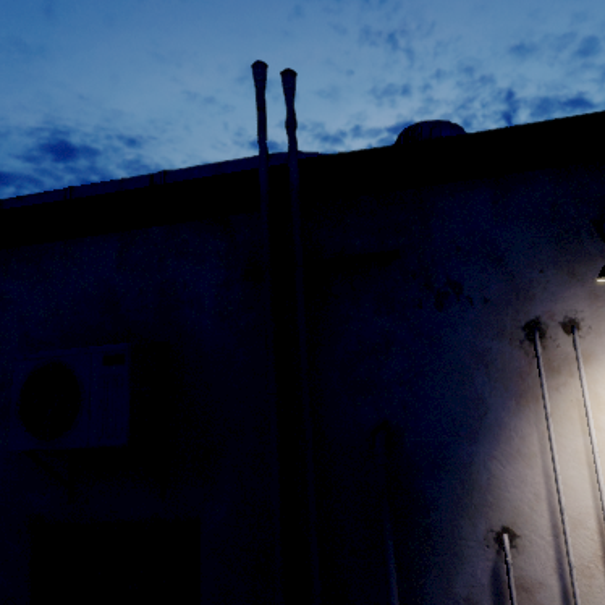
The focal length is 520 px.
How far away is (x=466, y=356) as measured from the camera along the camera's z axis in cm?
286

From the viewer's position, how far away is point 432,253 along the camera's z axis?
9.69ft

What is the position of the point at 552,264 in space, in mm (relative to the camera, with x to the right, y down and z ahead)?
(1388, -207, 2714)

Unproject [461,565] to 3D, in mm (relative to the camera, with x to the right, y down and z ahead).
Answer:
(843, 1336, 2836)

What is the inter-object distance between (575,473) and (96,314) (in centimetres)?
306

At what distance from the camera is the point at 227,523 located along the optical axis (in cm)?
331

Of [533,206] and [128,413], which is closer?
[533,206]

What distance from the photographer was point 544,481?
270cm

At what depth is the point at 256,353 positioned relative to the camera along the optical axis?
10.9 ft

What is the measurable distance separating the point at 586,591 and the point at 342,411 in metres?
1.48

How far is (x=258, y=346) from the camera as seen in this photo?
331 centimetres

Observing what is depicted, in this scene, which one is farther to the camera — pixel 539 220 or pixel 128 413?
pixel 128 413

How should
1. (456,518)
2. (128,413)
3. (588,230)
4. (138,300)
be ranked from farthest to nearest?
(138,300), (128,413), (456,518), (588,230)

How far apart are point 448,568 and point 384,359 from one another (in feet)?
3.59

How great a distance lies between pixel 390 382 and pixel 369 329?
321 millimetres

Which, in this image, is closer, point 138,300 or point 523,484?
point 523,484

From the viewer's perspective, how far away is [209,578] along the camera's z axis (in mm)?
3331

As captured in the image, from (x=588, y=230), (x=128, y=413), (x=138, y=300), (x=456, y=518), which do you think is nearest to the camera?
(x=588, y=230)

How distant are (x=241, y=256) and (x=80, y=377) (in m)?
1.11

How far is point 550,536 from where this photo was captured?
2684 millimetres

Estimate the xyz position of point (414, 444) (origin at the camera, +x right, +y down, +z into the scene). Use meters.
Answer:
(0.63, 0.76, 2.95)

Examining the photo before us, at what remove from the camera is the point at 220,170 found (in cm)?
463

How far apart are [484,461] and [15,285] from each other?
11.0 feet
